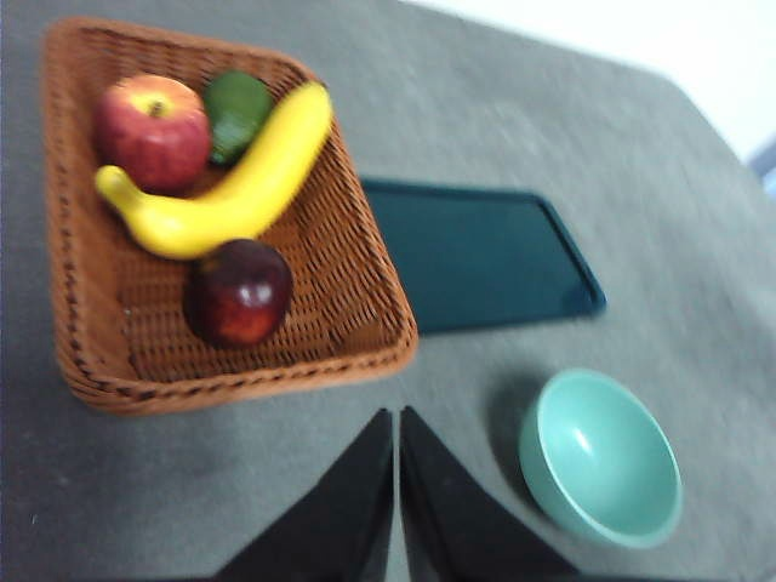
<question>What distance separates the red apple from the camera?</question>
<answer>~33.2cm</answer>
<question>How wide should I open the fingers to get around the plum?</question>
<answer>~6.0cm</answer>
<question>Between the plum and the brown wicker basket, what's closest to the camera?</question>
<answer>The plum</answer>
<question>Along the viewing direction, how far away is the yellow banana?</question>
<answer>~37.2cm</answer>
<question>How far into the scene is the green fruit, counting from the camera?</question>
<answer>~39.1cm</answer>
